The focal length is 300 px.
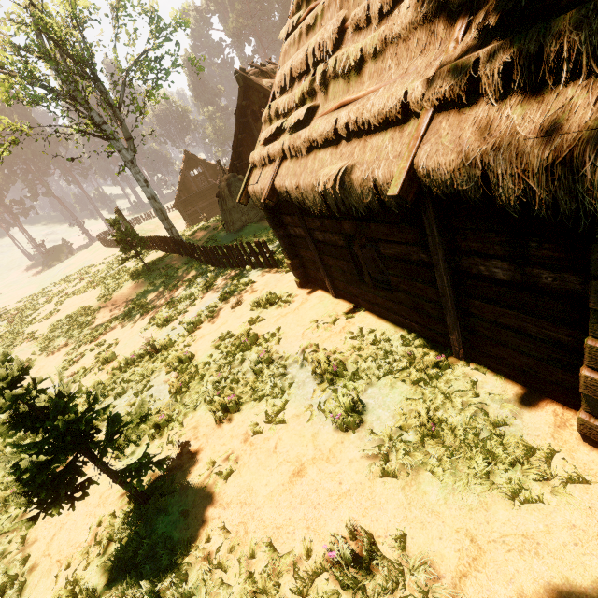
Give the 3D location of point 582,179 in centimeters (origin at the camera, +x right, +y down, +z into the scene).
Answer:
(204, -86, 215)

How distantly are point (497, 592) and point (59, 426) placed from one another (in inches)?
217

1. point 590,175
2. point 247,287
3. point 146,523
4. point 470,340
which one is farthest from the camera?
point 247,287

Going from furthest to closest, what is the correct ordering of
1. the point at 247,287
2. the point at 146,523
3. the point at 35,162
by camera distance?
the point at 35,162
the point at 247,287
the point at 146,523

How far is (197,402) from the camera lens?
7.20 metres

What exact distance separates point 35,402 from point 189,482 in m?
2.84

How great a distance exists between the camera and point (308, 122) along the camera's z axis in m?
5.81

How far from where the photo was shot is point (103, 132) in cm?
1669

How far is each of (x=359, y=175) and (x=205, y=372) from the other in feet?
21.3

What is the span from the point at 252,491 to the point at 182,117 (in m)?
89.1

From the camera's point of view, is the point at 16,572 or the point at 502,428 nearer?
the point at 502,428

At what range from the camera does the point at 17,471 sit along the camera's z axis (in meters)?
3.82

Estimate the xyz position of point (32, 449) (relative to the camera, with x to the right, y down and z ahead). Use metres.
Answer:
(-3.49, 1.97, 3.91)

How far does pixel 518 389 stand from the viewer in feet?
14.5

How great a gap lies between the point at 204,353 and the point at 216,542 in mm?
5322

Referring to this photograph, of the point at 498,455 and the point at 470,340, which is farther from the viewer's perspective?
the point at 470,340

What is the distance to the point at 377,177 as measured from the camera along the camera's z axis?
389 cm

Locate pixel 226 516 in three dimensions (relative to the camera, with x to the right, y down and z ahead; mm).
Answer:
(-1131, 3394, 4672)

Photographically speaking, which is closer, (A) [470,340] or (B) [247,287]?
(A) [470,340]

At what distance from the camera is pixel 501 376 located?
4.66 meters

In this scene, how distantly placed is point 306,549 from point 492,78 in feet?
18.5

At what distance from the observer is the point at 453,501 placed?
144 inches

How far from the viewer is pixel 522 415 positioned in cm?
411
